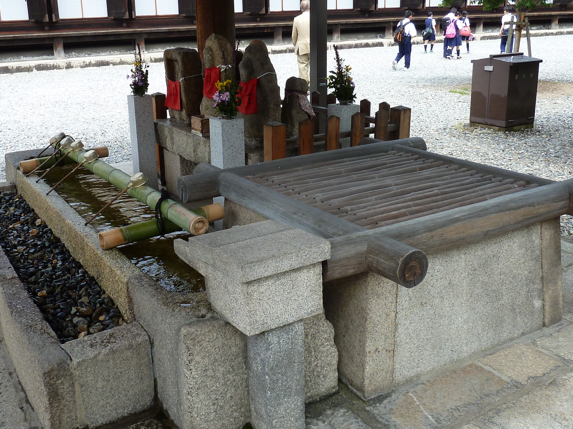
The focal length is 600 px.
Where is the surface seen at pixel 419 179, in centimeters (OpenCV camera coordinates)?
(76, -21, 352)

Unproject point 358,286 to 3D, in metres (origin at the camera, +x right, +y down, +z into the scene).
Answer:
(0.31, 0.31, 2.64)

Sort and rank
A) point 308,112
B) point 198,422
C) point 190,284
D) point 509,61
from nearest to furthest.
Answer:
1. point 198,422
2. point 190,284
3. point 308,112
4. point 509,61

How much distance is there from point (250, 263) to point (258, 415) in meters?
0.71

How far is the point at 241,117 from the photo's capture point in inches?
165

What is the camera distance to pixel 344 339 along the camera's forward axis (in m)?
2.76

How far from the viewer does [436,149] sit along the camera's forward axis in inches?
298

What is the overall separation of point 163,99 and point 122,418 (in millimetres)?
3342

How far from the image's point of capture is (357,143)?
4.43 m

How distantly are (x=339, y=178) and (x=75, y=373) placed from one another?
182 cm

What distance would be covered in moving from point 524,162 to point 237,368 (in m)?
5.32

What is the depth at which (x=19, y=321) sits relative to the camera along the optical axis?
273 centimetres

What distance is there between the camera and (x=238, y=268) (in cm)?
216

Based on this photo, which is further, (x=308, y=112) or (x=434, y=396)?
(x=308, y=112)

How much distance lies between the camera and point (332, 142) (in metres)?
4.28

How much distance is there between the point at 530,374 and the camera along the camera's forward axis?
9.52 ft

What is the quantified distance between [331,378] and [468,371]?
689mm

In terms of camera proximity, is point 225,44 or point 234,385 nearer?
point 234,385

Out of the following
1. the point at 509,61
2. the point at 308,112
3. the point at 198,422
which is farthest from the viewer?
the point at 509,61

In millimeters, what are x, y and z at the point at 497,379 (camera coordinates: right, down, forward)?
(961, 757, 2866)

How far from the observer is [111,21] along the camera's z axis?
16.2 metres

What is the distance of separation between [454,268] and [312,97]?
2.80 m

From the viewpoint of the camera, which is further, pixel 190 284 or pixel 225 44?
pixel 225 44
